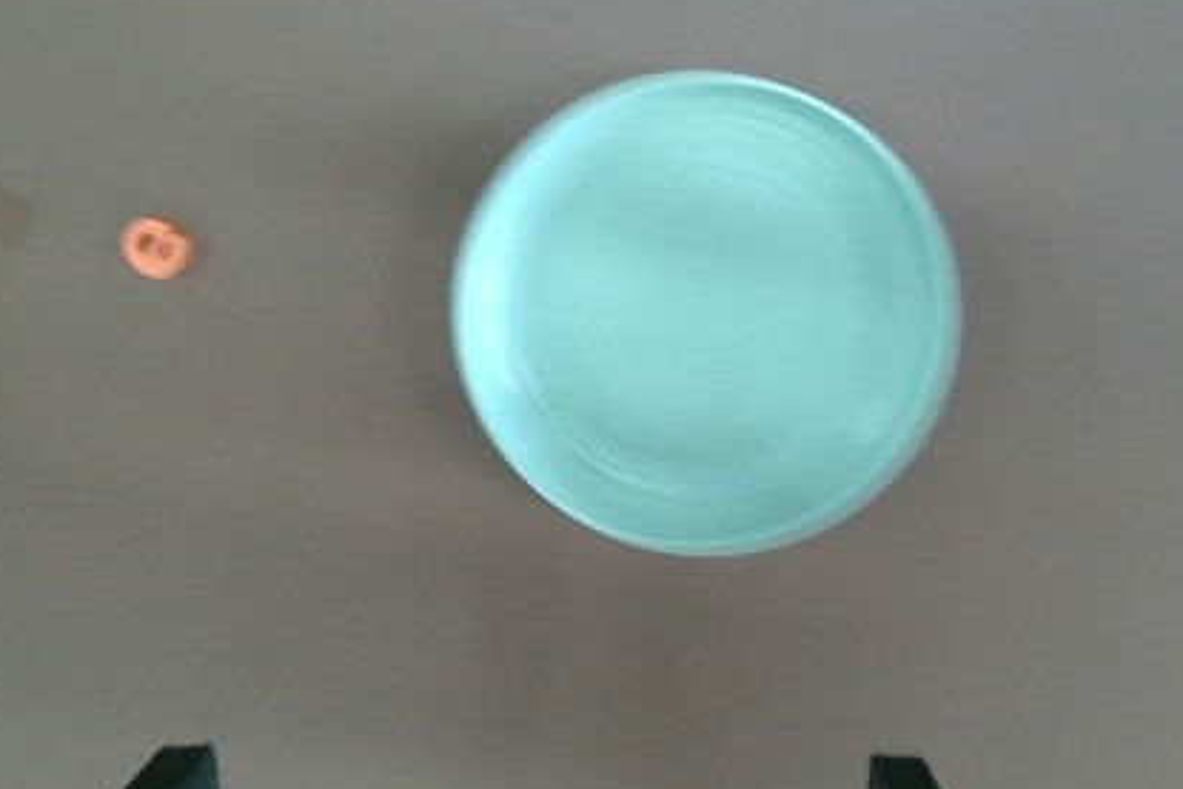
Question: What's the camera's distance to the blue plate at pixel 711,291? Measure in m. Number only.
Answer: 0.459

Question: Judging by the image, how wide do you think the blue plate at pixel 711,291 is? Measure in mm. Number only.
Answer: 200

